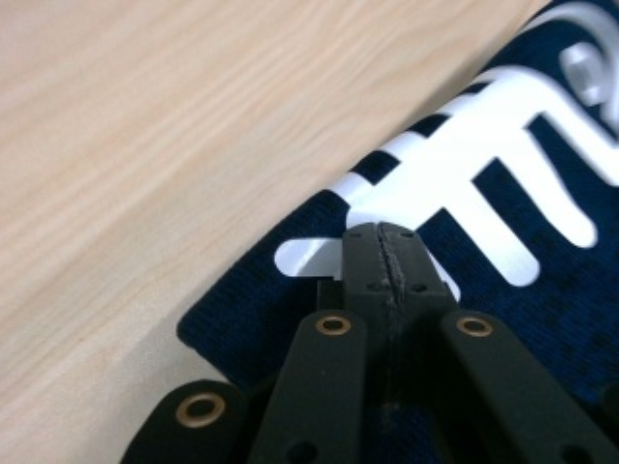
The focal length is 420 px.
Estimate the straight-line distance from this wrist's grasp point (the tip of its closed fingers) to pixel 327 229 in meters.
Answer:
0.026

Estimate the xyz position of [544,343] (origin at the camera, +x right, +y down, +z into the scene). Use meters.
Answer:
(0.077, 0.036, 0.131)

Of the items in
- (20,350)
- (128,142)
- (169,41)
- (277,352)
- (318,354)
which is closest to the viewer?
(318,354)

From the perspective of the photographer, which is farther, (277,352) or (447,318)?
(277,352)

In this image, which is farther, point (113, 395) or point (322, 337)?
point (113, 395)

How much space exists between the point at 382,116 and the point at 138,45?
11.5 centimetres

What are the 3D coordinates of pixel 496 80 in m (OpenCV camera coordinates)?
(0.074, -0.060, 0.161)

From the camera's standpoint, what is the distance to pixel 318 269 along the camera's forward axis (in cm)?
12.5

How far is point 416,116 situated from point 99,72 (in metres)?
0.139

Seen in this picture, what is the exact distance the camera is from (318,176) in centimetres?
17.0

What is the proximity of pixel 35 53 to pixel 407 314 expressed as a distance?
199 mm

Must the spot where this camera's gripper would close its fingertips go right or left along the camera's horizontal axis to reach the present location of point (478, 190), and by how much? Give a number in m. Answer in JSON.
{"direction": "right", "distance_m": 0.042}

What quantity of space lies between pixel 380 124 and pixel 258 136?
0.053 metres

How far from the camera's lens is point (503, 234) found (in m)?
0.144

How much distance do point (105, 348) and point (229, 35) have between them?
14.7 cm

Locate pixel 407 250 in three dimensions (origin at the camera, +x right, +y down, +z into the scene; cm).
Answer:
(2.3, 0.4, 9.5)

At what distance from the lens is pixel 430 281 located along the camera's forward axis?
0.082m

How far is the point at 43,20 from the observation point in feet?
0.649

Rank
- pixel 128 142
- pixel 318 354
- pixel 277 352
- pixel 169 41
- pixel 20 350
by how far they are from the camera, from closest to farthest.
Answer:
pixel 318 354
pixel 277 352
pixel 20 350
pixel 128 142
pixel 169 41

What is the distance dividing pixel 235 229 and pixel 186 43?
0.323ft

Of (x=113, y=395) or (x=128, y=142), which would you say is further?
(x=128, y=142)

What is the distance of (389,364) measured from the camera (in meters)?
0.081

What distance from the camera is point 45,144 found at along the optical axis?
170 mm

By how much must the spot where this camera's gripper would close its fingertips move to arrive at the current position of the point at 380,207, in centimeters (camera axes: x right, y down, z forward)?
(0.5, -1.6, 2.6)

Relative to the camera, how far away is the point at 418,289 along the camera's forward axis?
82mm

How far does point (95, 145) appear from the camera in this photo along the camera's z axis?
0.560ft

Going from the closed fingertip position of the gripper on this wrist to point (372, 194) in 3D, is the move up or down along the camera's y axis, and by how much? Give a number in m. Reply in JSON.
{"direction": "up", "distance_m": 0.020}
